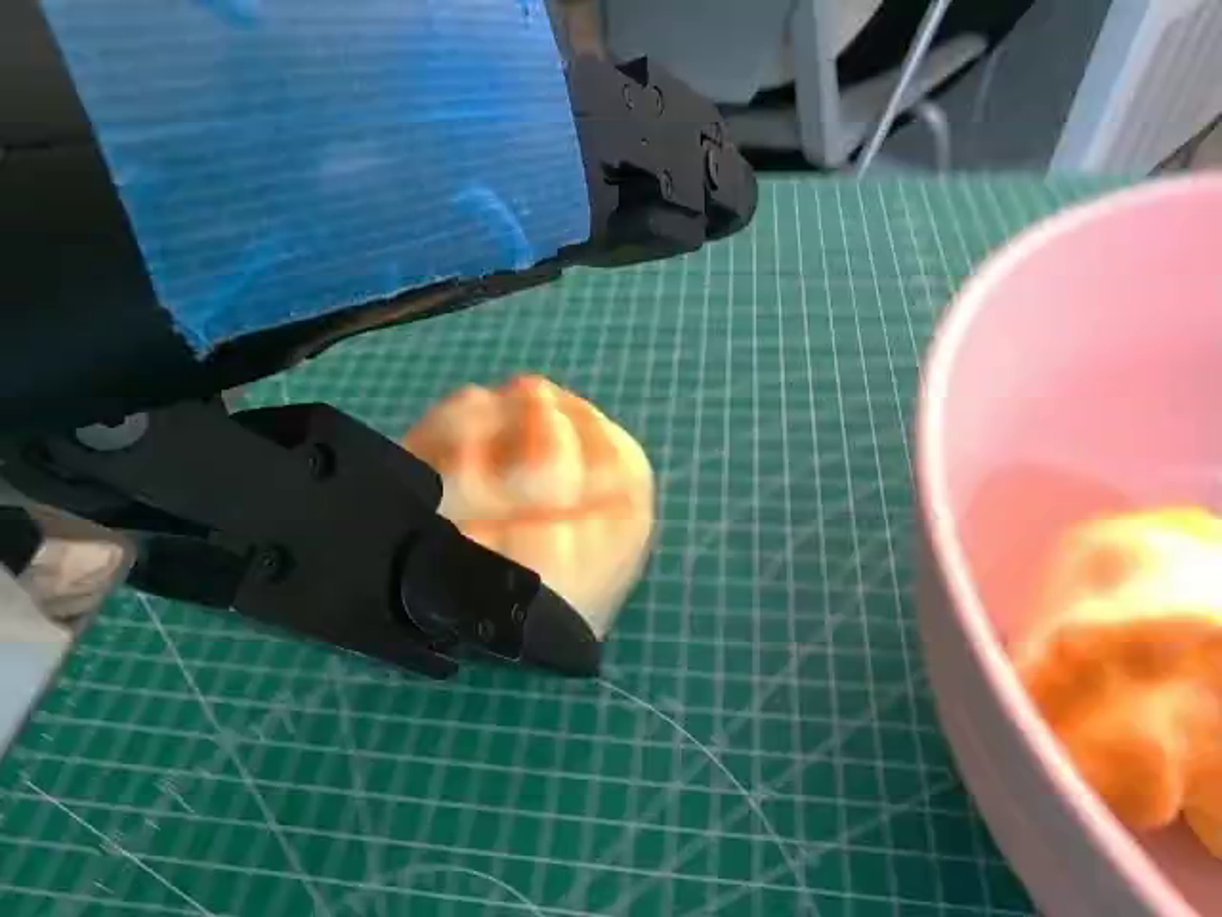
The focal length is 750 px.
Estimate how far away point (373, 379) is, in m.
0.267
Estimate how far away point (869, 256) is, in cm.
29.6
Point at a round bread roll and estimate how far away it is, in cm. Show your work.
Position in the image: (535, 488)
Opposite edges: (441, 401), (647, 560)
Size in pixels = √((647 − 441)² + (560 − 401)²) = 260 px
Real size ≈ 6.6 cm
Depth = focal length × real size ÷ size in pixels = 750 × 6.6 ÷ 260 = 19.0 cm
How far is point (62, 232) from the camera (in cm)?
4.9
